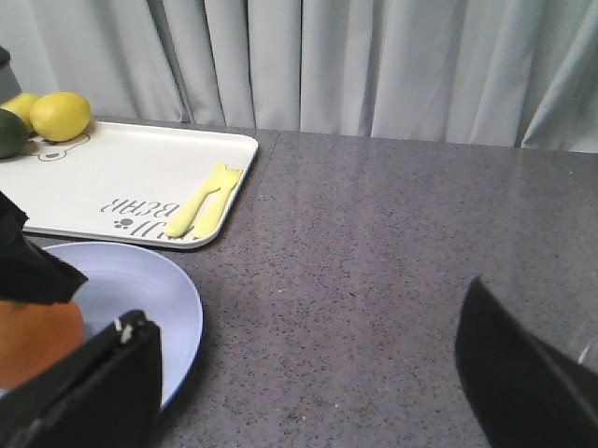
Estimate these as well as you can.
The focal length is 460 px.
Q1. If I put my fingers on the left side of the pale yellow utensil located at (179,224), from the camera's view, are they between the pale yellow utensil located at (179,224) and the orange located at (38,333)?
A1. Yes.

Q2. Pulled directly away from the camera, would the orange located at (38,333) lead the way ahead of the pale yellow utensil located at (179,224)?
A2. No.

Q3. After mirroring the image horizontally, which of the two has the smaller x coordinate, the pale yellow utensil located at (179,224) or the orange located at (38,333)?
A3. The pale yellow utensil.

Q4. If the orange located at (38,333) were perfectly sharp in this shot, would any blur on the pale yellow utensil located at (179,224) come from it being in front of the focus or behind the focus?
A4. Behind the focus.

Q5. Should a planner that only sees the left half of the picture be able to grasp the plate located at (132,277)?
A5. Yes.

